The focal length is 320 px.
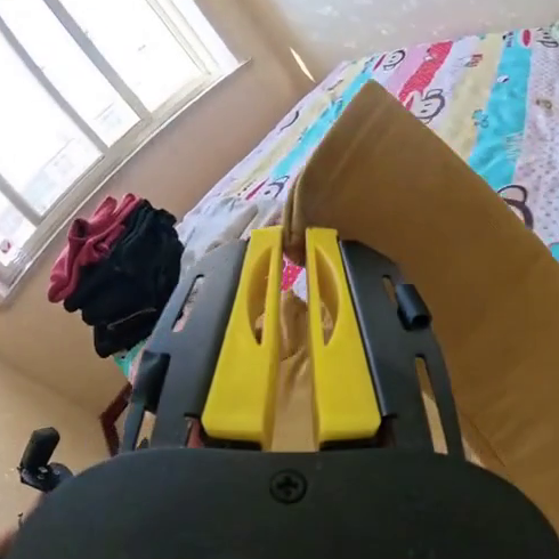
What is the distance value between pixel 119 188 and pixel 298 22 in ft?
4.225

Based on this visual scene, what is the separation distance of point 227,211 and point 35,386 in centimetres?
151.0

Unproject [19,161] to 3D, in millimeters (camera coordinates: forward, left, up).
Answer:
(1241, 1334, 555)

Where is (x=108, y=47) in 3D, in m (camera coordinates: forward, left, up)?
(1.302, 0.952, 1.227)

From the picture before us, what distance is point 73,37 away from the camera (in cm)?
115.5

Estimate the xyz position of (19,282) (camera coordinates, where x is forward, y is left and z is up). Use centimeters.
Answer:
(126.7, 126.3, -4.9)

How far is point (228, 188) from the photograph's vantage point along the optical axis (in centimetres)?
114.7

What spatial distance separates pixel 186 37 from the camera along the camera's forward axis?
148.7 cm

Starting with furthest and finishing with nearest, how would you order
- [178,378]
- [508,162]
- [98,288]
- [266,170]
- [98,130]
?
[98,130] > [266,170] > [98,288] > [508,162] > [178,378]

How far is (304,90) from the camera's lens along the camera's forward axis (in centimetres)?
174.4

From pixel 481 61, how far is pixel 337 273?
3.744ft

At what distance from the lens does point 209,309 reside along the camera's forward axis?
8.5 cm

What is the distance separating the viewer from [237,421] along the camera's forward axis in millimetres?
65

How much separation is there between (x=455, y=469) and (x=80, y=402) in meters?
2.067

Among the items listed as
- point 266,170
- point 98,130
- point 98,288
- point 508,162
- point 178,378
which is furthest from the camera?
point 98,130

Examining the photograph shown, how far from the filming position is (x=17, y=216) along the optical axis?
132.3 cm

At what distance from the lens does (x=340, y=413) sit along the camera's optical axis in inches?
2.55

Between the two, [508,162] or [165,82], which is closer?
[508,162]

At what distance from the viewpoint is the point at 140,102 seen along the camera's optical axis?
1.496 metres

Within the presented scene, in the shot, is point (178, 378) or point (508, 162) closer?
point (178, 378)

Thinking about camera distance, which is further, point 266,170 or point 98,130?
point 98,130

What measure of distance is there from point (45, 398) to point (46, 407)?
65mm

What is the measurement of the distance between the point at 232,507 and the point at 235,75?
191.3 centimetres
